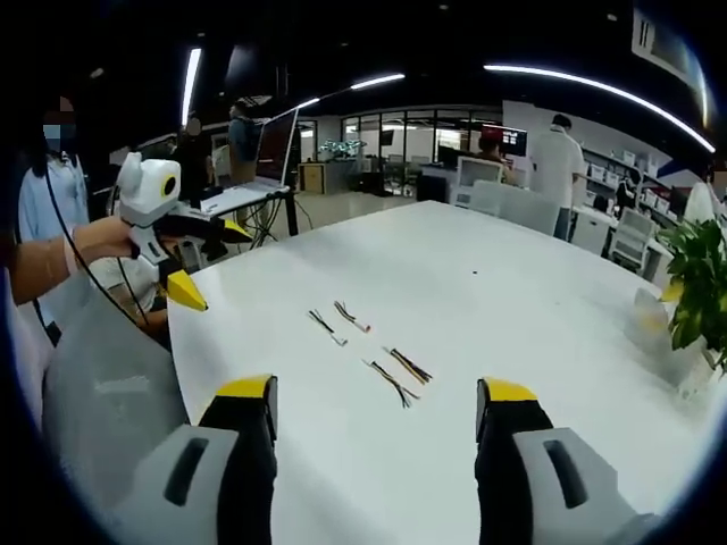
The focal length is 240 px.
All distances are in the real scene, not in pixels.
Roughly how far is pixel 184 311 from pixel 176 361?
0.141m

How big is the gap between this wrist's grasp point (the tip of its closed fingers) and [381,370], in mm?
177

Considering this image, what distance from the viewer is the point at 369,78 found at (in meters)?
3.942

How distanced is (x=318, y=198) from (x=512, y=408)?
5111mm

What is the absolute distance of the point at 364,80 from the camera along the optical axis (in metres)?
3.985

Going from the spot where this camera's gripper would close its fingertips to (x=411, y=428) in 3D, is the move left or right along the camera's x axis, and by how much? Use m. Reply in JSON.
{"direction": "right", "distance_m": 0.032}

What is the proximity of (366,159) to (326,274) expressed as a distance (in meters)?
5.580

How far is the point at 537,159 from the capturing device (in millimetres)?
1848

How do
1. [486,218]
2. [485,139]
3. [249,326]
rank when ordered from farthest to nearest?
[485,139]
[486,218]
[249,326]

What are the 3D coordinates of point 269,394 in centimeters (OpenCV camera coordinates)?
(-4.4, 5.2, 8.8)

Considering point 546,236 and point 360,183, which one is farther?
point 360,183

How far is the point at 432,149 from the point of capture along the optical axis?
192.18 inches

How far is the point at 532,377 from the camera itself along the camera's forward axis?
0.259 m

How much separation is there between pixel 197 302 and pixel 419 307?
1.111 ft

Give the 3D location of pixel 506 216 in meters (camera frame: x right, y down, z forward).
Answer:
(0.623, -0.275, 0.963)

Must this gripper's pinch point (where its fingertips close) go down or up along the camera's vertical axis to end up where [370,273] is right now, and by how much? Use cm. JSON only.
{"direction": "up", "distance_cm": 6.1}

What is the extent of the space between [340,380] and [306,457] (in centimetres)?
10.9

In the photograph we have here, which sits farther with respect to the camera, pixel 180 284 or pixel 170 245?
pixel 170 245

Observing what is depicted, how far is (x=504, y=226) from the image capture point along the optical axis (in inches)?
33.86

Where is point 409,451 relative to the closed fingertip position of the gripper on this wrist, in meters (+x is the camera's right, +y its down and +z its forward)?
(0.027, 0.124, 0.067)

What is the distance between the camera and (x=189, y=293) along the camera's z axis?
17.5cm

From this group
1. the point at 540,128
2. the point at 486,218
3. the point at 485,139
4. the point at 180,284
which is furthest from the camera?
the point at 540,128

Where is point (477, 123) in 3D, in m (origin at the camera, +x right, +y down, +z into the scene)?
(2.433, -3.498, 4.294)

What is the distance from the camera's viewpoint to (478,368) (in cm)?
28.7

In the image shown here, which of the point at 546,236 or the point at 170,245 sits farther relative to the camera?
the point at 546,236

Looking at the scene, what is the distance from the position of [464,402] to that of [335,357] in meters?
0.178

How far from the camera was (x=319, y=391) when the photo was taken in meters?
0.261
